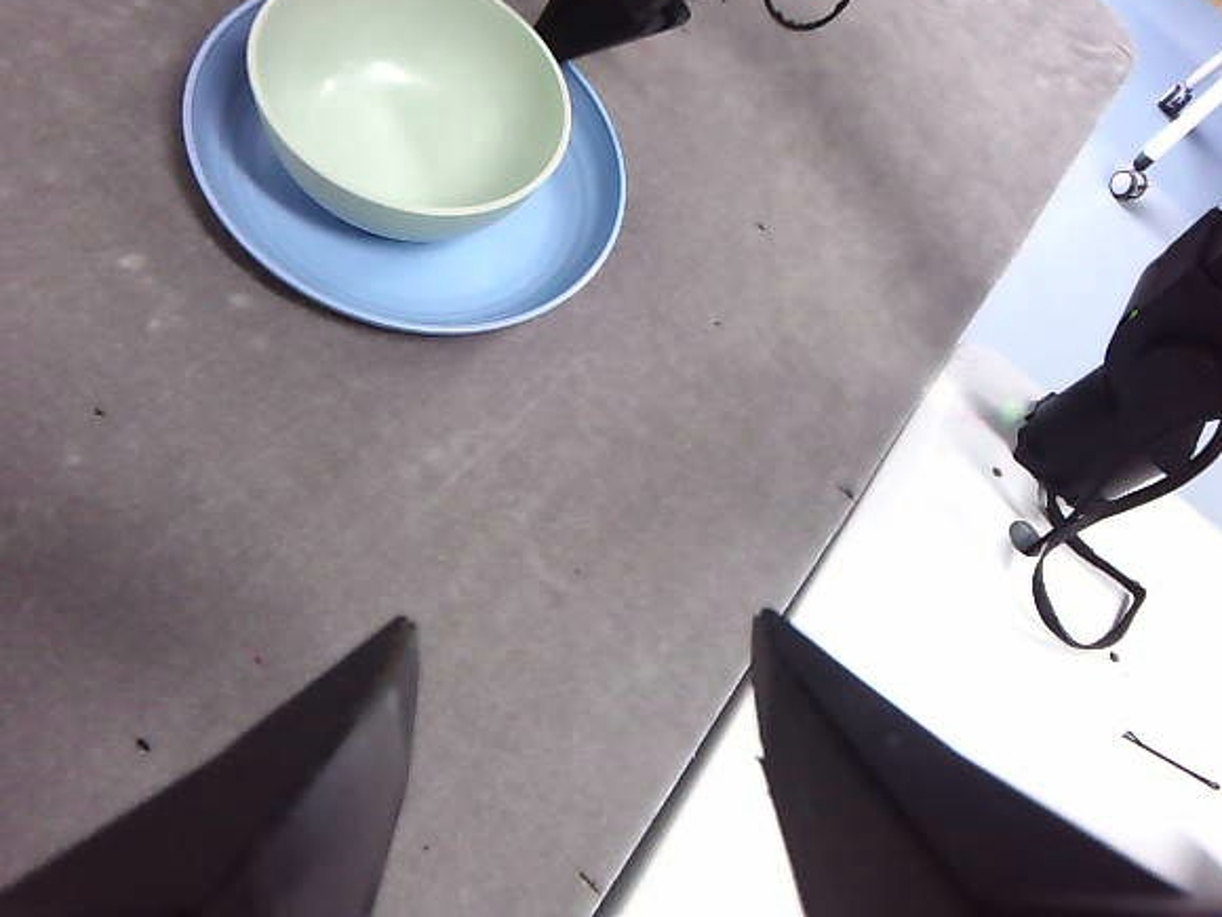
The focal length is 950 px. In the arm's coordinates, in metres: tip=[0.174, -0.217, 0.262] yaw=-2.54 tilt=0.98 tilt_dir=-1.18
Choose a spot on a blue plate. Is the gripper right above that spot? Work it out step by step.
Blue plate: at (500, 275)
Spot straight below the gripper: (368, 896)
Gap right in the picture ≈ 0.025 m
Gap up in the picture ≈ 0.261 m
Picture right, in the arm's axes = (cos(yaw), sin(yaw)) = (cos(-2.54), sin(-2.54)) = (-0.824, -0.566)
Picture up, in the arm's axes = (-sin(yaw), cos(yaw)) = (0.566, -0.824)
Move = gap right * picture right + gap up * picture up = 0.025 * (-0.824, -0.566) + 0.261 * (0.566, -0.824) = (0.127, -0.229) m
Goal = tip + move = (0.174, -0.217) + (0.127, -0.229) = (0.301, -0.446) m
Distance to move = sqrt(0.127^2 + (-0.229)^2) = 0.262 m
Lined up (within 0.02 m)? 0.262 >= 0.02, so no
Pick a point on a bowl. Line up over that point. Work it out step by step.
Bowl: at (411, 100)
Spot straight below the gripper: (368, 896)
Gap right in the picture ≈ -0.027 m, ignoring height (the point only appears right of the landing spot because of the viewpoint)
Gap up in the picture ≈ 0.350 m
Picture right, in the arm's axes = (cos(yaw), sin(yaw)) = (cos(-2.54), sin(-2.54)) = (-0.824, -0.566)
Picture up, in the arm's axes = (-sin(yaw), cos(yaw)) = (0.566, -0.824)
Move = gap right * picture right + gap up * picture up = -0.027 * (-0.824, -0.566) + 0.350 * (0.566, -0.824) = (0.220, -0.273) m
Goal = tip + move = (0.174, -0.217) + (0.220, -0.273) = (0.394, -0.490) m
Distance to move = sqrt(0.220^2 + (-0.273)^2) = 0.351 m
Lined up to begin with (within 0.02 m)? 0.351 >= 0.02, so no
